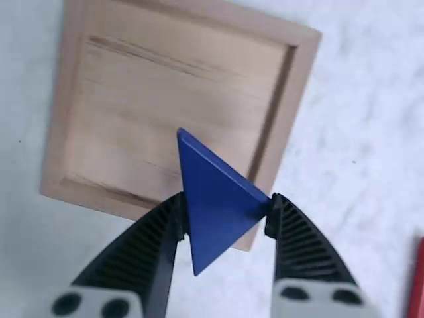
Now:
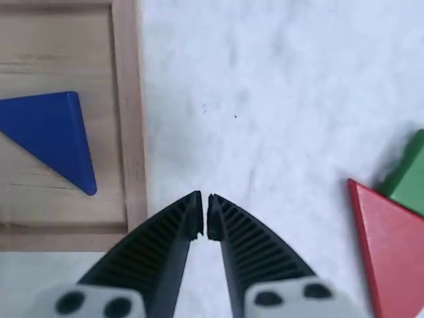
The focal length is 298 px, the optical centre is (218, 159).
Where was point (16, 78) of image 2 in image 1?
[191, 79]
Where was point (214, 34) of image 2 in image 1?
[363, 93]
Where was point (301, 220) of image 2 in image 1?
[373, 259]
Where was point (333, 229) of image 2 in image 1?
[394, 272]
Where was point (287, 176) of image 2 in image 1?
[375, 221]
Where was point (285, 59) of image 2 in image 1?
[410, 129]
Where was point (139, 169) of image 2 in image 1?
[262, 182]
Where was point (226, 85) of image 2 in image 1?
[357, 135]
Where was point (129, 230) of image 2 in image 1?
hidden
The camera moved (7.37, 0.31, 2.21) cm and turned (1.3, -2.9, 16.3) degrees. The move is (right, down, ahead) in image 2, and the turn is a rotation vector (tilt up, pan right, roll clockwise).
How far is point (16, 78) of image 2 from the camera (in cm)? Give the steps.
Match in image 1: (191, 79)
Lens distortion: small
Without the rotation = (191, 79) rotated by (-1.3, 2.9, -16.3) degrees = (186, 95)
Shift in x = 186 - 16 = 170 px
Pixels from centre = 186 - 218 = -32 px
Depth = (focal length × move right - pixels from centre × move ahead) / shift = (298 × 7.37 - (-32) × 2.21) / 170 = (2196.26 - (-70.72)) / 170 = 2266.98 / 170 = 13.3 cm
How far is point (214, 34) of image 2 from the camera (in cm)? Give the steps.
Match in image 1: (363, 93)
Lens distortion: small
Without the rotation = (363, 93) rotated by (-1.3, 2.9, -16.3) degrees = (357, 58)
Shift in x = 357 - 214 = 143 px
Pixels from centre = 357 - 218 = 139 px
Depth = (focal length × move right - pixels from centre × move ahead) / shift = (298 × 7.37 - 139 × 2.21) / 143 = (2196.26 - 307.19) / 143 = 1889.07 / 143 = 13.2 cm
